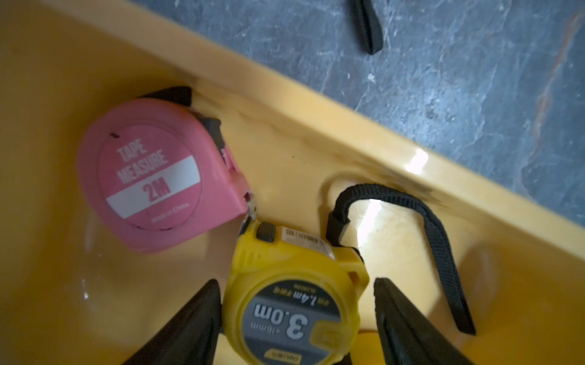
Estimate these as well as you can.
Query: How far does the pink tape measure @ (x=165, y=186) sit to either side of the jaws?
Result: Left by 5.0 cm.
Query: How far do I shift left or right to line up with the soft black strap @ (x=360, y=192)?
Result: Right by 3.2 cm.
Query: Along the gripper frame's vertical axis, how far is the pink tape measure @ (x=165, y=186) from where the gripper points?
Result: Up by 4.9 cm.
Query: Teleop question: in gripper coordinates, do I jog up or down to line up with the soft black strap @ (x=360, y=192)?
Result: Up.
